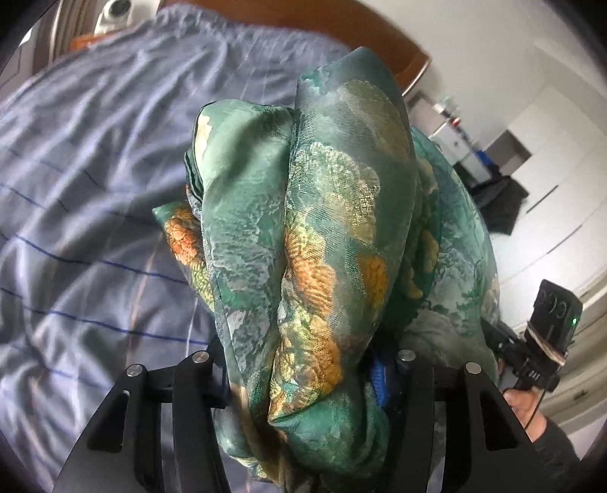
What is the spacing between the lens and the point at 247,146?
95mm

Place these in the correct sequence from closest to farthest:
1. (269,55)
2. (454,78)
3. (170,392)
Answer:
1. (170,392)
2. (269,55)
3. (454,78)

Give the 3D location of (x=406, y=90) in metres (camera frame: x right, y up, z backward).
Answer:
(0.802, 1.258, -1.357)

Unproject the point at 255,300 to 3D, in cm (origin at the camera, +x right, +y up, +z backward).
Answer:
(-1.7, -1.7, -8.1)

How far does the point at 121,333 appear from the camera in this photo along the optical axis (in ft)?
0.39

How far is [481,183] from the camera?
1650 mm

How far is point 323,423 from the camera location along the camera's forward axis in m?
0.07

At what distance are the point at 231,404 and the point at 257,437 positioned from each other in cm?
1.7

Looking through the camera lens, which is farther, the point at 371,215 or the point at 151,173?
the point at 151,173

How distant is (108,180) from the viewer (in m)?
0.15

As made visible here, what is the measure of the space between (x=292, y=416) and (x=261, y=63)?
37.67 inches

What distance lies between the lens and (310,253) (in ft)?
0.25

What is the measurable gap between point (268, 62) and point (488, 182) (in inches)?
78.14

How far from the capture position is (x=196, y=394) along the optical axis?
0.189 ft

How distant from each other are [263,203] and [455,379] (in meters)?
0.10

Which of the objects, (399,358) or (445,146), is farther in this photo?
(445,146)

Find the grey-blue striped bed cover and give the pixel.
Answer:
[95, 190]

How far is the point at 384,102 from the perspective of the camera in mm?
73
